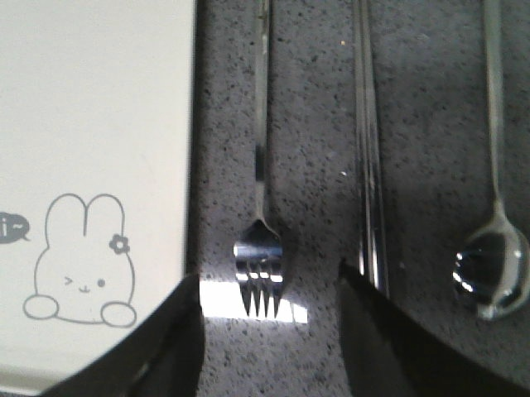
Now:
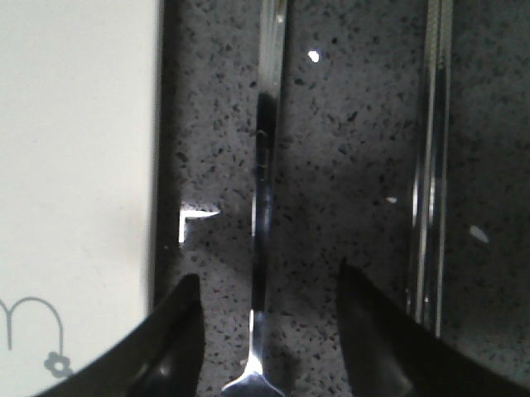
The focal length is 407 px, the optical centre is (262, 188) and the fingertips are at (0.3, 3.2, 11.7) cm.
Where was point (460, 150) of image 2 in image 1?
[382, 74]
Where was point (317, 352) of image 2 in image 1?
[302, 220]
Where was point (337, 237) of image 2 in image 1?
[310, 137]
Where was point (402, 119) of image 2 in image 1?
[344, 58]
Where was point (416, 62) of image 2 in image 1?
[350, 23]
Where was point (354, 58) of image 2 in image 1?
[313, 23]
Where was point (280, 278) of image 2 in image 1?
[274, 169]
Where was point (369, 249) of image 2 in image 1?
[331, 143]
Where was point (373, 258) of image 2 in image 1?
[334, 149]
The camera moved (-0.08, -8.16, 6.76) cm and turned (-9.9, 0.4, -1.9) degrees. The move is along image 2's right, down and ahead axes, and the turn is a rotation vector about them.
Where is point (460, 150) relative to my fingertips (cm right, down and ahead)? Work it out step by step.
Same point in image 1: (382, 74)
Lens distortion: small
Without the rotation = (382, 74) rotated by (9.9, -0.4, 1.9) degrees = (392, -2)
Parallax in y = -2 - 150 = -152 px
Pixels from centre = -2 - 188 = -190 px
Depth = (focal length × move down - pixels from centre × move ahead) / parallax = (407 × (-8.16) - (-190) × 6.76) / (-152) = (-3321.12 - (-1284.4)) / (-152) = -2036.72 / (-152) = 13.4 cm
Right of the camera = (x - centre x) × depth / focal length = (460 - 262) × 13.4 / 407 = 6.5 cm
Down from the camera = (y - centre y) × depth / focal length = (150 - 188) × 13.4 / 407 = -1.3 cm
From the fingertips = (right, down, depth) - fingertips = (6.5, -1.3, 13.4) - (0.3, 3.2, 11.7) = (6.2, -4.5, 1.7) cm
Would the fingertips close on that exact spot? no
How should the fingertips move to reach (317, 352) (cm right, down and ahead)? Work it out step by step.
Same point in image 1: (302, 220)
Lens distortion: small
Without the rotation = (302, 220) rotated by (9.9, -0.4, 1.9) degrees = (299, 151)
Parallax in y = 151 - 352 = -201 px
Pixels from centre = 151 - 188 = -37 px
Depth = (focal length × move down - pixels from centre × move ahead) / parallax = (407 × (-8.16) - (-37) × 6.76) / (-201) = (-3321.12 - (-250.12)) / (-201) = -3071 / (-201) = 15.3 cm
Right of the camera = (x - centre x) × depth / focal length = (317 - 262) × 15.3 / 407 = 2.1 cm
Down from the camera = (y - centre y) × depth / focal length = (352 - 188) × 15.3 / 407 = 6.2 cm
From the fingertips = (right, down, depth) - fingertips = (2.1, 6.2, 15.3) - (0.3, 3.2, 11.7) = (1.8, 3.0, 3.6) cm
Would the fingertips close on that exact spot? no
